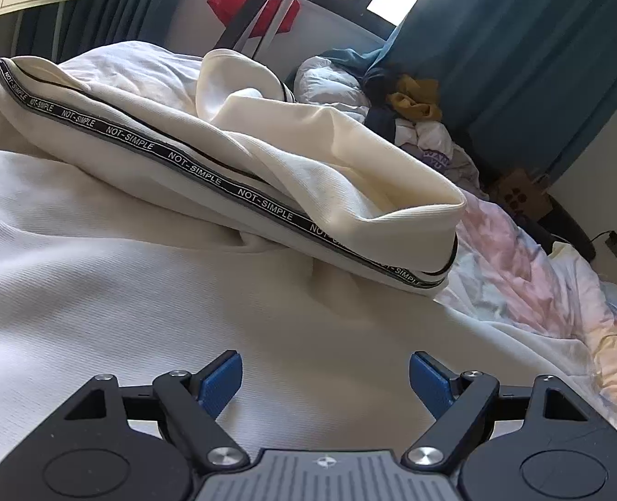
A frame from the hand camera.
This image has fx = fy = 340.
1. How far does point (102, 30) lie from the point of view of this shot? Answer in a sentence.
From where the picture was taken, point (102, 30) is about 47.1 inches away.
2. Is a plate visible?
nope
3. How long would a straight line from the bed located at (553, 277) to point (360, 101) be? Answer in a sentence.
The bed located at (553, 277) and point (360, 101) are 34.3 inches apart.
